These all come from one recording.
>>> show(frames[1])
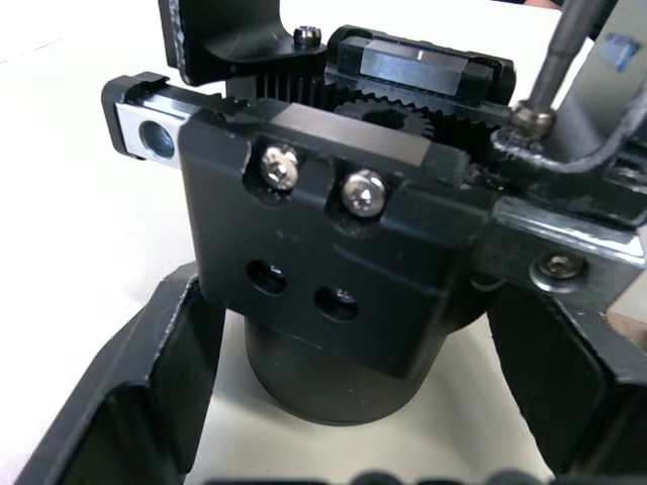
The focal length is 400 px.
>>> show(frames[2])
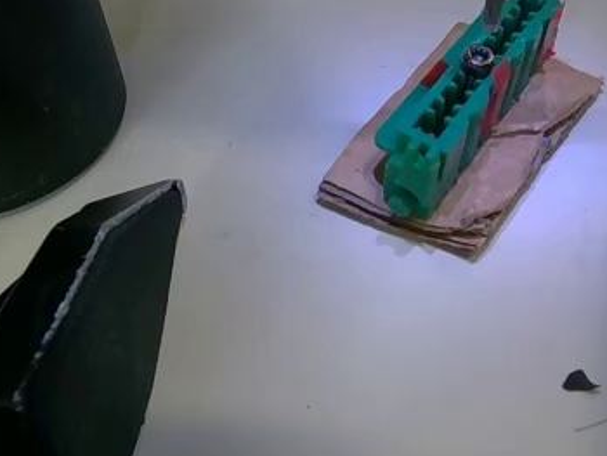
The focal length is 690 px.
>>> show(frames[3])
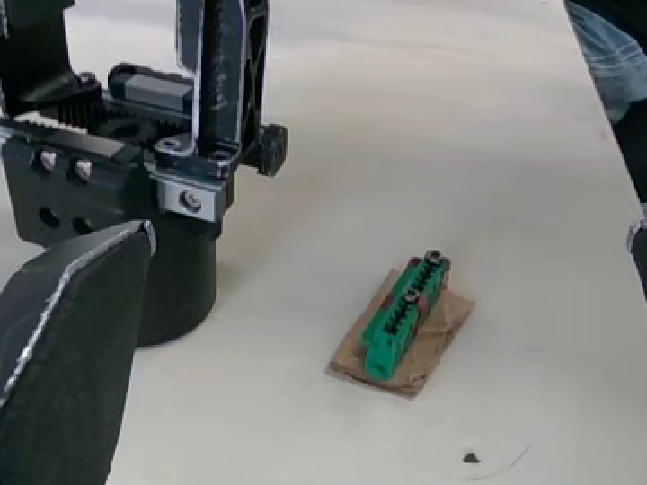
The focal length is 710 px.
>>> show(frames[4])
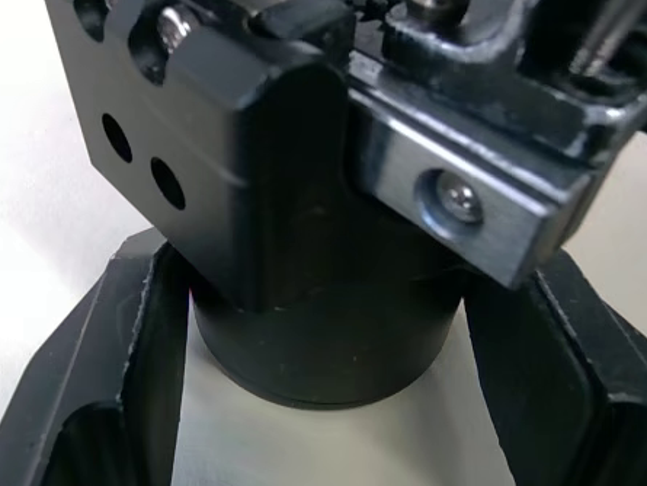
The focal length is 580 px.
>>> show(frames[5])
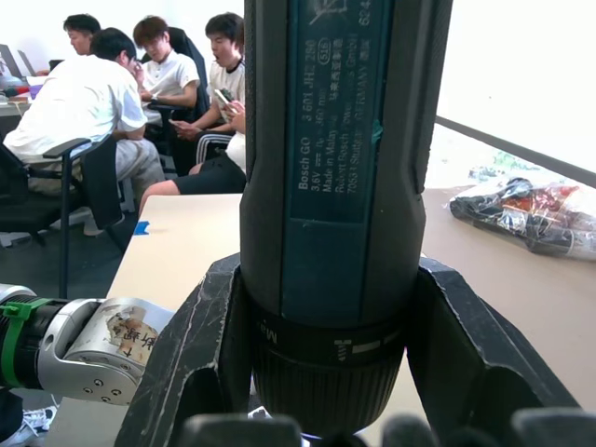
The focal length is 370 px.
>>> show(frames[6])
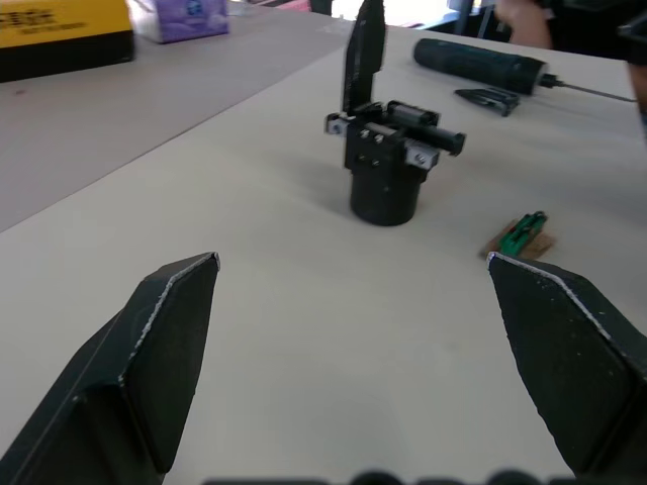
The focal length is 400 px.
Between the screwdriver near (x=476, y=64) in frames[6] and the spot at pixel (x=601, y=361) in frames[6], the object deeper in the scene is the screwdriver near (x=476, y=64) in frames[6].
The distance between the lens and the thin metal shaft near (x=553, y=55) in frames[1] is 45 mm.
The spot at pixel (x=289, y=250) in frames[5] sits 65 mm from the camera.
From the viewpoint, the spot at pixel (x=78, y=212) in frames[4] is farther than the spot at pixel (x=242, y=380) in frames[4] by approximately 22 mm.
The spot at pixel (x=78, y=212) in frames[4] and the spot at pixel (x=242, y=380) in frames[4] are 52 mm apart.
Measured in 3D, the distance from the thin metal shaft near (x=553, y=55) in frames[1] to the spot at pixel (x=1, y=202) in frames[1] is 157 mm.
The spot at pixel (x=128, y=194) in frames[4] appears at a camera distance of 68 mm.
